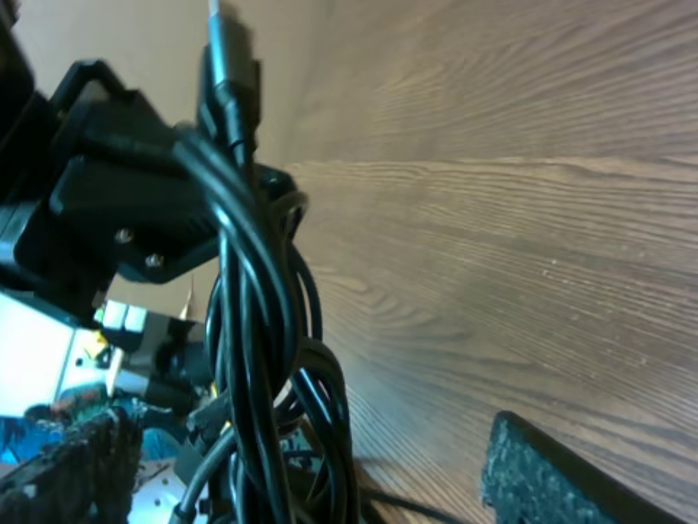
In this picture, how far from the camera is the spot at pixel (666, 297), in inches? About 12 inches.
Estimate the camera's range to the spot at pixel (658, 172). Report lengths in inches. Roughly 13 inches.
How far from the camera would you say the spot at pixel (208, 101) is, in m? Roughly 0.11 meters.
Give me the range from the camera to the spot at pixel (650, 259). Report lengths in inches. The camera is 12 inches from the spot at pixel (650, 259).
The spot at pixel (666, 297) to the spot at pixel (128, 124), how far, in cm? They're about 32 centimeters apart.
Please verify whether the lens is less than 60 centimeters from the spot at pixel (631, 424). Yes.
